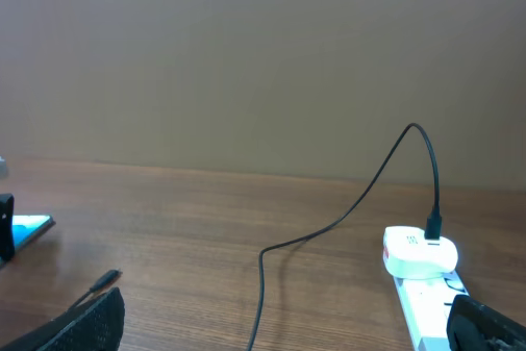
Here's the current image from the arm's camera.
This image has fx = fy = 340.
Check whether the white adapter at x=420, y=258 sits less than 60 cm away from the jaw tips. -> yes
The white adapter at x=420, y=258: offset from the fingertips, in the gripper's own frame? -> right: 13.0 cm, down: 13.0 cm, forward: 20.0 cm
